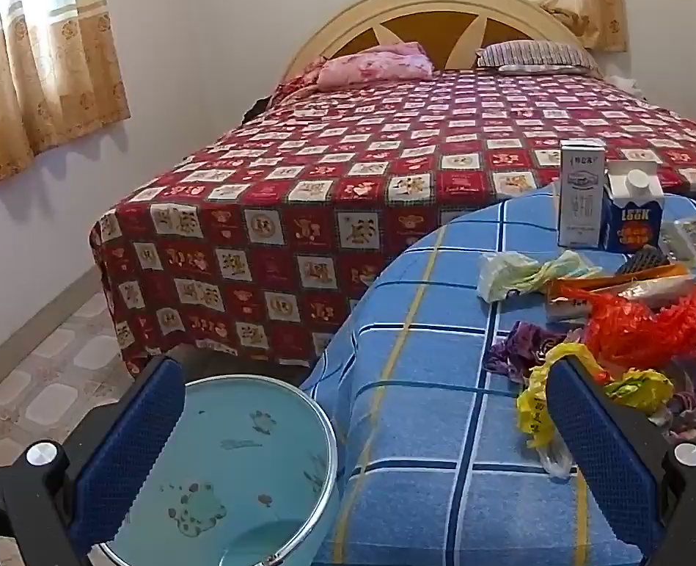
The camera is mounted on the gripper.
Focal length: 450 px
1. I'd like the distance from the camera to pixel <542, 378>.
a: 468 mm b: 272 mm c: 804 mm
b
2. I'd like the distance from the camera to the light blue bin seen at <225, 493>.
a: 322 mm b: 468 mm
b
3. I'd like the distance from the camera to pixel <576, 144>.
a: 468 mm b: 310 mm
a
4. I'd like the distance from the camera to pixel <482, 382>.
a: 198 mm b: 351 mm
b
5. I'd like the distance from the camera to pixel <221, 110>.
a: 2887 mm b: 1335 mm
a
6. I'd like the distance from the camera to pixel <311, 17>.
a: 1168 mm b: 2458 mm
b
